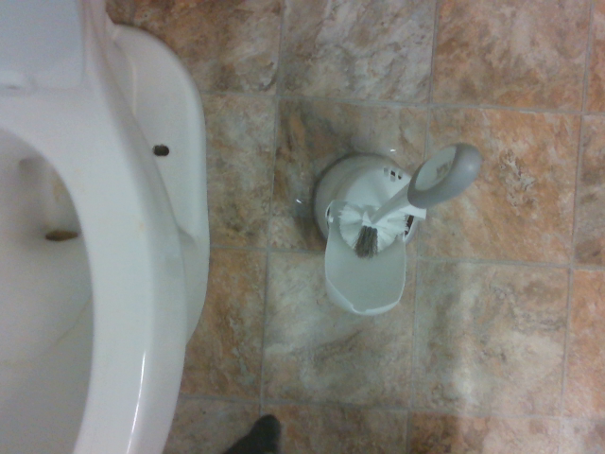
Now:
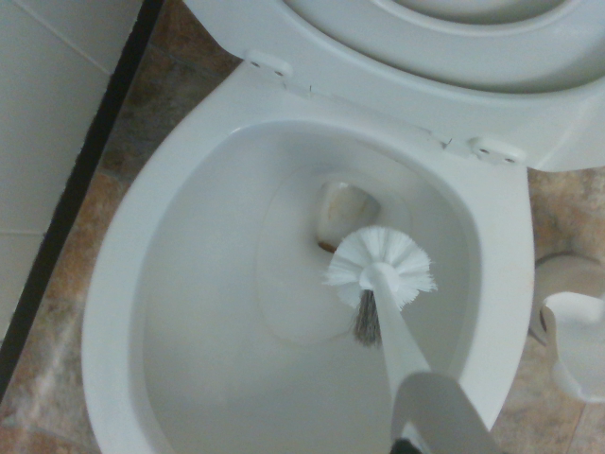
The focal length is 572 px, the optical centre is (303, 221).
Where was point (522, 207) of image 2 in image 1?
[103, 137]
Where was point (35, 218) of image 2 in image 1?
out of view
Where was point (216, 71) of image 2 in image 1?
out of view
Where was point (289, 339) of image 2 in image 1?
[8, 354]
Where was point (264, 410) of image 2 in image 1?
out of view
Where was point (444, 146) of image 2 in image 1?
out of view
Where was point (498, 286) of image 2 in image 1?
[102, 241]
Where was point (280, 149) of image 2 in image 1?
out of view
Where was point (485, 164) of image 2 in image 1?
[42, 97]
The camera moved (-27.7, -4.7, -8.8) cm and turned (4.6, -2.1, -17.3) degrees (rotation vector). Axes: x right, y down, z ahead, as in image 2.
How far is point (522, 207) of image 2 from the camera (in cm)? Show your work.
In image 1: (103, 137)
Lens distortion: small
Without the rotation = (103, 137) rotated by (-4.6, 2.1, 17.3) degrees = (155, 132)
Shift in x = 155 - 522 = -367 px
Pixels from centre = 155 - 303 = -148 px
Depth = (focal length * move right - pixels from centre * move ahead) / shift = (572 * (-27.7) - (-148) * (-8.8)) / (-367) = (-15844.4 - 1302.4) / (-367) = -17146.8 / (-367) = 46.7 cm
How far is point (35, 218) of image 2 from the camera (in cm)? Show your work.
In image 1: out of view, so can't triangulate
Depth by eye: about 73.5 cm
